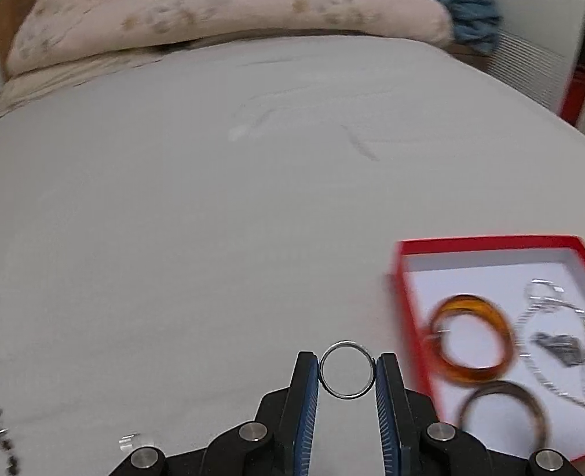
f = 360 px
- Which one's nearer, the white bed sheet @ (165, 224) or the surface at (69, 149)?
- The white bed sheet @ (165, 224) is closer to the camera.
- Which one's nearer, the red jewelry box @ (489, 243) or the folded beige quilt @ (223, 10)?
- The red jewelry box is closer to the camera.
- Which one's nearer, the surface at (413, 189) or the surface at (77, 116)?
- The surface at (413, 189) is closer to the camera.
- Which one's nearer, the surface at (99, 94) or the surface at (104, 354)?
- The surface at (104, 354) is closer to the camera.
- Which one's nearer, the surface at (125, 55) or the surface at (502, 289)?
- The surface at (502, 289) is closer to the camera.
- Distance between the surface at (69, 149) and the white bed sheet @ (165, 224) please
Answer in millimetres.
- That's roughly 388 mm.
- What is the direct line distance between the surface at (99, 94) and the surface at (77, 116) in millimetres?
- It's about 140 mm.
